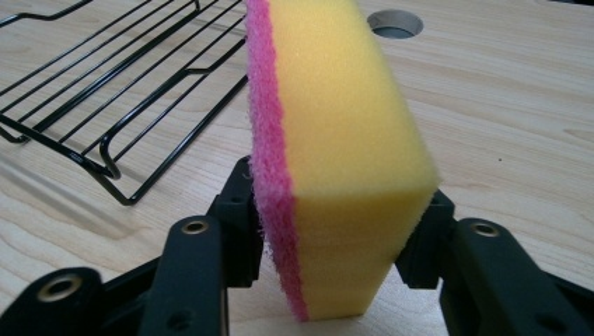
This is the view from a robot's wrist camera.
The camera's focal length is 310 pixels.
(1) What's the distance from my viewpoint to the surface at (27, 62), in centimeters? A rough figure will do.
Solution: Maybe 27 cm.
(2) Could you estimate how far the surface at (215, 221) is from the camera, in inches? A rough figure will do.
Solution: 3 in or so.
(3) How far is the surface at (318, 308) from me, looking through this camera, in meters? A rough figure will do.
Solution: It's roughly 0.10 m from the lens.
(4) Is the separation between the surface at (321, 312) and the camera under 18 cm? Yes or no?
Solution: Yes
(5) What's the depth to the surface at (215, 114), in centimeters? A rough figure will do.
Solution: Depth: 21 cm.
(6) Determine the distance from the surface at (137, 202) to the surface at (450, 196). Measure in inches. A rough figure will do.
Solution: I get 7 in.
